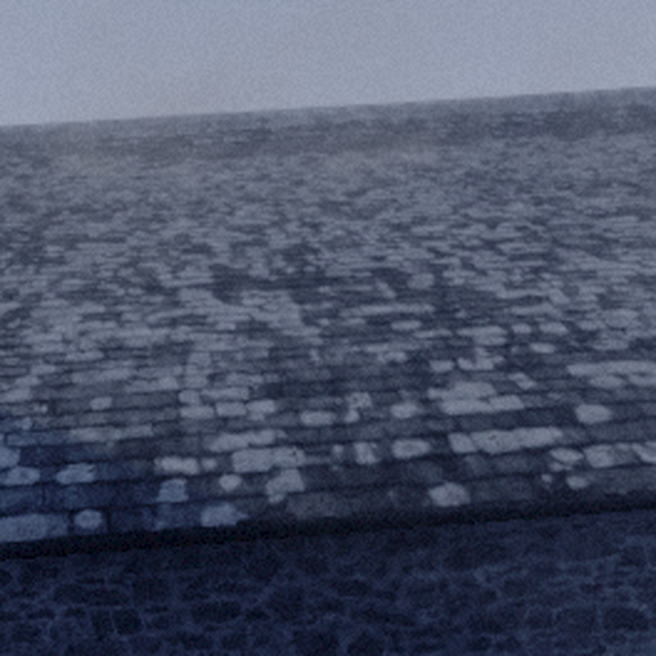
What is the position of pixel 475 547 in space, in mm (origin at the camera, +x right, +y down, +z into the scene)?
(1312, 2015, 7278)

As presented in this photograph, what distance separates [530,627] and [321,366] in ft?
10.8

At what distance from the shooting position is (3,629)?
20.6ft

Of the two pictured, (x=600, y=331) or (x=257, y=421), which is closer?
(x=257, y=421)

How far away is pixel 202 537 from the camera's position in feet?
21.7

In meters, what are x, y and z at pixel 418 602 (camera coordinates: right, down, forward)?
(0.81, 2.49, 7.09)

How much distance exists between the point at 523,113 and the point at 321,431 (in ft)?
29.6

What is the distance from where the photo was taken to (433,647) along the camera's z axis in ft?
23.2

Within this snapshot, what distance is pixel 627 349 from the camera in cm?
934

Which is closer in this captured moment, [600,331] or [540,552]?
[540,552]

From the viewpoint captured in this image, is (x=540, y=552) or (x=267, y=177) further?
(x=267, y=177)

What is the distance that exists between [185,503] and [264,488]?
2.43 feet

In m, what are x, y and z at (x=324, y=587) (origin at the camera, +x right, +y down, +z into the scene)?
(-0.03, 2.33, 6.94)

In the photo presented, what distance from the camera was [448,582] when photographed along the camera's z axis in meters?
7.18

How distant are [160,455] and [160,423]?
0.46 meters

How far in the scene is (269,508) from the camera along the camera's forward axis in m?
6.86

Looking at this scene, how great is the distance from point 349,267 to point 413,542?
14.0 ft

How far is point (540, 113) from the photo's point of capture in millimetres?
15056

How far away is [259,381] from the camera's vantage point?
8334mm

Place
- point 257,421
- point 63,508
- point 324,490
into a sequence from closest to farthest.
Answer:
1. point 63,508
2. point 324,490
3. point 257,421

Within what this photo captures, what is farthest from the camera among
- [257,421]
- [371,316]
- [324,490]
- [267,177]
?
[267,177]

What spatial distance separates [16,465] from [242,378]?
8.24ft

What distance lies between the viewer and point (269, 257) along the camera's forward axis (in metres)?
10.6
